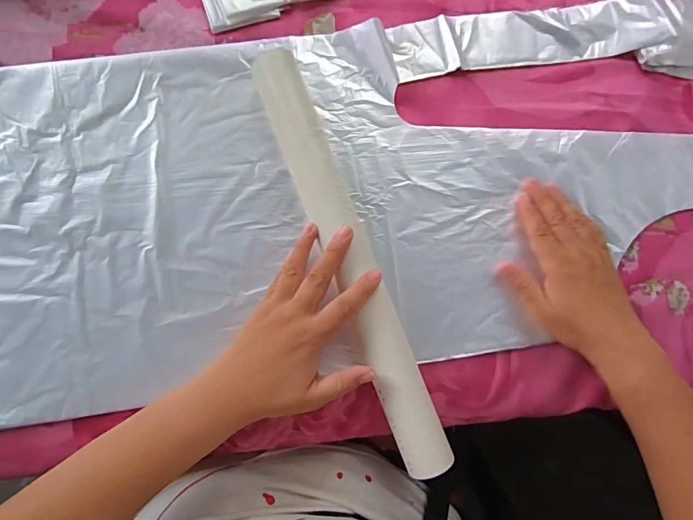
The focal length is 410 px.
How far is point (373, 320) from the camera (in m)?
0.324
